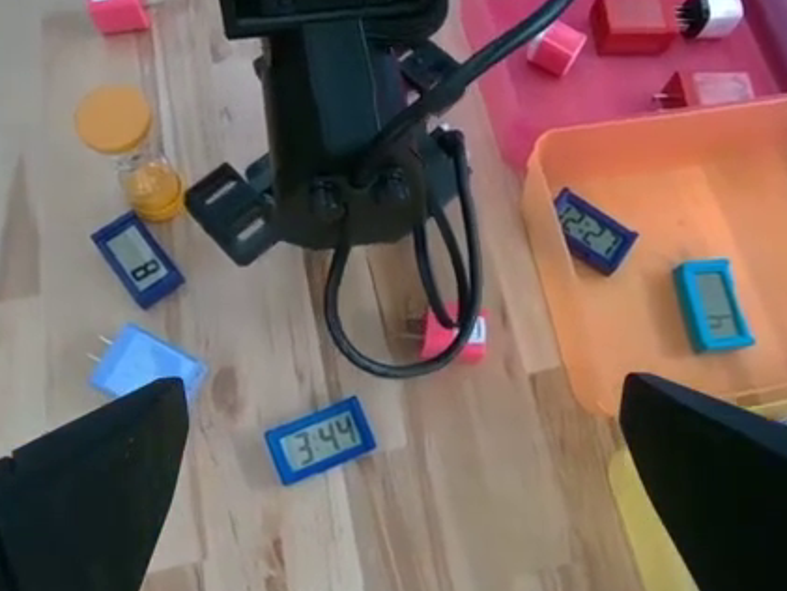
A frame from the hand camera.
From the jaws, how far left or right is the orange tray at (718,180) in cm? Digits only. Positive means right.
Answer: 26.1
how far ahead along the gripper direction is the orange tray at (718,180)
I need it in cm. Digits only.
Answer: 36.0
